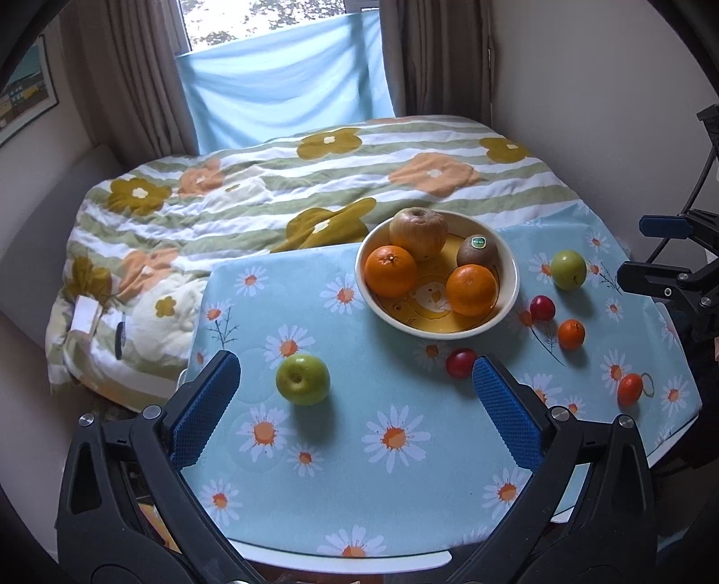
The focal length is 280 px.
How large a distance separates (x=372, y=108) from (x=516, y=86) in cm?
80.6

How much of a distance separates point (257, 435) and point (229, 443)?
3.7cm

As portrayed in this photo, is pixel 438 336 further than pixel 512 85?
No

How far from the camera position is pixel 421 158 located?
0.886 metres

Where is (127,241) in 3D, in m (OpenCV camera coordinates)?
(-0.844, -0.124, 0.750)

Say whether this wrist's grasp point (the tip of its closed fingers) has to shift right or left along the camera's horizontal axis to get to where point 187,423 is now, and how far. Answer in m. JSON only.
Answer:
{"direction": "left", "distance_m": 0.052}

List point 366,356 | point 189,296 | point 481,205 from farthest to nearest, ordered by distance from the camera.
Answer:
1. point 481,205
2. point 189,296
3. point 366,356

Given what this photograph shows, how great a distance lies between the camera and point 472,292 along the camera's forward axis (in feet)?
0.883

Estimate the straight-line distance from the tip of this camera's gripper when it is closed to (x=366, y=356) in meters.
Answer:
0.170

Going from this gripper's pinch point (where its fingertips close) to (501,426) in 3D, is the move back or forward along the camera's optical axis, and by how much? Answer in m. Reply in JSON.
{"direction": "back", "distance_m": 0.051}

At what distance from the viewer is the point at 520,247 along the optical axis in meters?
0.363

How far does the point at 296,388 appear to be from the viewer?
23.3 centimetres

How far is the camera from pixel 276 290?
0.367 m

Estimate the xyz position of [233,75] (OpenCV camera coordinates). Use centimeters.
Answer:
(-66.2, -105.7, 107.3)

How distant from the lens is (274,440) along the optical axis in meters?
0.238

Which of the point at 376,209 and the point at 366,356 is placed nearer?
the point at 366,356

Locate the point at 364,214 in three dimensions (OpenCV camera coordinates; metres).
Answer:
(0.016, -0.152, 0.694)

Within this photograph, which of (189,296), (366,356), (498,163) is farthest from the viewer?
(498,163)

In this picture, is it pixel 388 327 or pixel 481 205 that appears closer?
pixel 388 327

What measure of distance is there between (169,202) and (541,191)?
1355 mm

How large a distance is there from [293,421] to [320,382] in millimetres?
62

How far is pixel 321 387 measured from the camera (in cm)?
24.1

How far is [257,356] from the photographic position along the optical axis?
0.998 feet

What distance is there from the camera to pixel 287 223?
0.759 metres

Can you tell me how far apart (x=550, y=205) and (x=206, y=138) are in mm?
1689

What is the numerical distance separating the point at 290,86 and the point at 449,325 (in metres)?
1.469

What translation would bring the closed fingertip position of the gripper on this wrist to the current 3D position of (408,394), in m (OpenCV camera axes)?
(0.052, 0.086, 0.128)
